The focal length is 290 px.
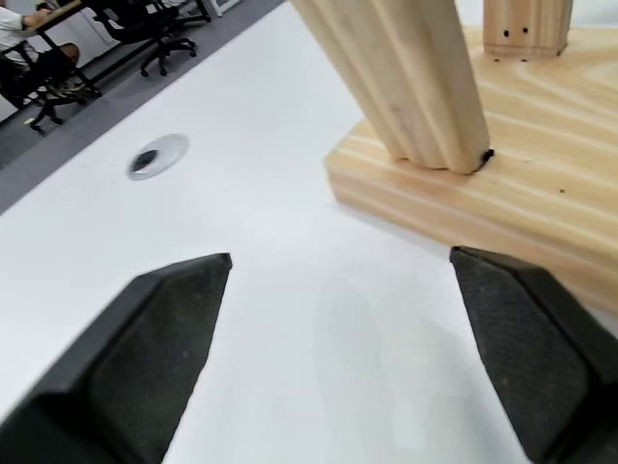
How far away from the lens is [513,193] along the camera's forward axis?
0.422ft

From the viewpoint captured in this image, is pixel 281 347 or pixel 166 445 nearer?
pixel 166 445

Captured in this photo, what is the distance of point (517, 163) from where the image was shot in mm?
137

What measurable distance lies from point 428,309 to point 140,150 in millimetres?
356

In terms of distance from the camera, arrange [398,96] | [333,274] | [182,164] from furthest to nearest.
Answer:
[182,164]
[333,274]
[398,96]

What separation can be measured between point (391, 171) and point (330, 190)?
6.3cm

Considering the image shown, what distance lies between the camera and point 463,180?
0.142 m

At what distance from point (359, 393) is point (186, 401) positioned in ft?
0.265

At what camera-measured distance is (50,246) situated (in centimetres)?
27.4

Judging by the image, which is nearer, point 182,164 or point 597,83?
point 597,83

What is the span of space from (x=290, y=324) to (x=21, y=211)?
1.225 ft

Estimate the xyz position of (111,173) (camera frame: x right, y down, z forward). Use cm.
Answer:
(-23.6, -8.0, 32.2)

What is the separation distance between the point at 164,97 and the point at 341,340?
0.435 meters

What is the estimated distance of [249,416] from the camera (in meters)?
0.136

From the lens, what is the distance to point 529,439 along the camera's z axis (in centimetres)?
6.2

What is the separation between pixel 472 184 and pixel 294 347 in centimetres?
11.9

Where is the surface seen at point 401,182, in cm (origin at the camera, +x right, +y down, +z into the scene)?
(4.0, -3.4, 15.6)

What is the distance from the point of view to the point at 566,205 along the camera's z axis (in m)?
0.119

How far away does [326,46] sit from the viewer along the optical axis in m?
0.119

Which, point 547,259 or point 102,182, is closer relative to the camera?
point 547,259

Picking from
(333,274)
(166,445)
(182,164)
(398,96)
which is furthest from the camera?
(182,164)

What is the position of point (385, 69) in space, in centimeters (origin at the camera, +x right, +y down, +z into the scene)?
(2.3, -6.8, 11.3)

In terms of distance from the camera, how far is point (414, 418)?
0.119m
